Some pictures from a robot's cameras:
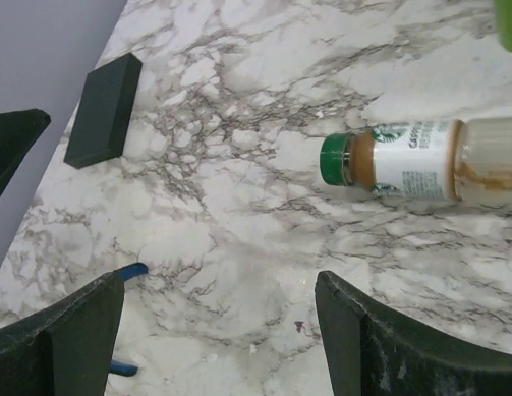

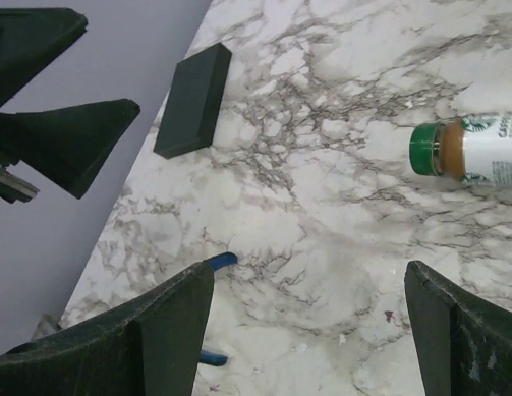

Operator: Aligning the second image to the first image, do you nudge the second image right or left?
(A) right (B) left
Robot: (B)
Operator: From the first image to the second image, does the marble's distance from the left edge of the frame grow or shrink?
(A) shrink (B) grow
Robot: (B)
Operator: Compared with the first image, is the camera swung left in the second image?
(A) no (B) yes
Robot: (B)
